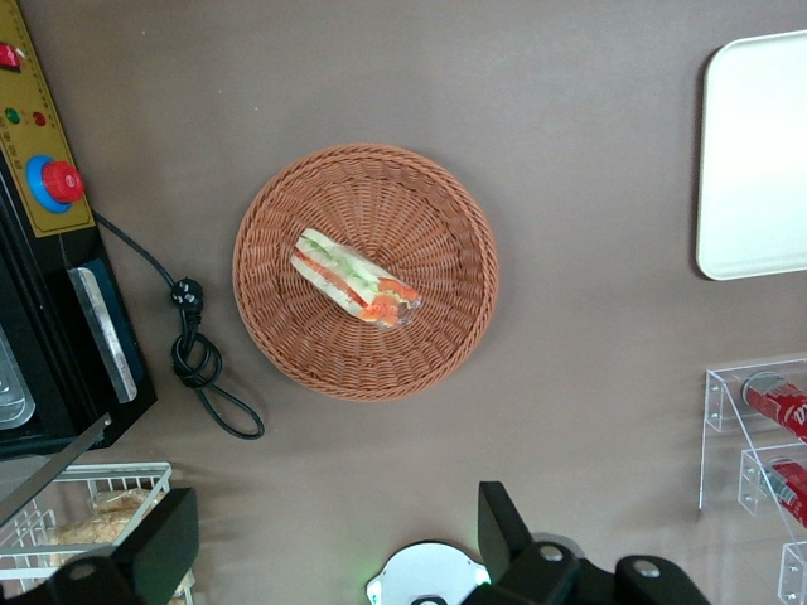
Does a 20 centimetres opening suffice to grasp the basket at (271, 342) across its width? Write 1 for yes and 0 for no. 0
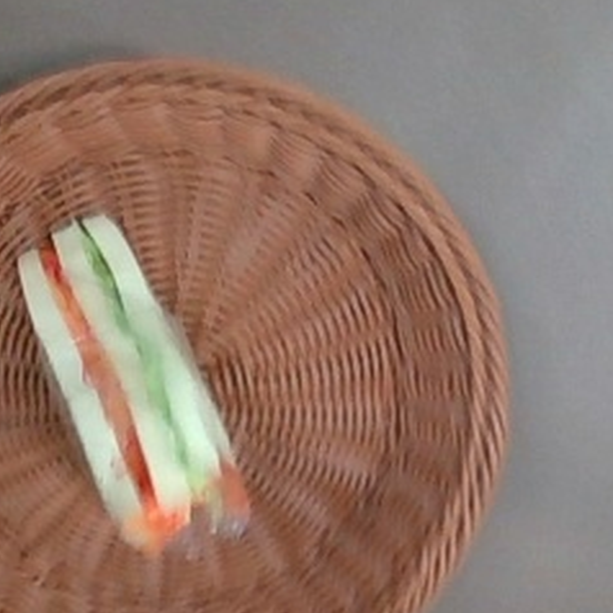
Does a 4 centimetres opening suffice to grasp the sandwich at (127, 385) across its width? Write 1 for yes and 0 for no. 0
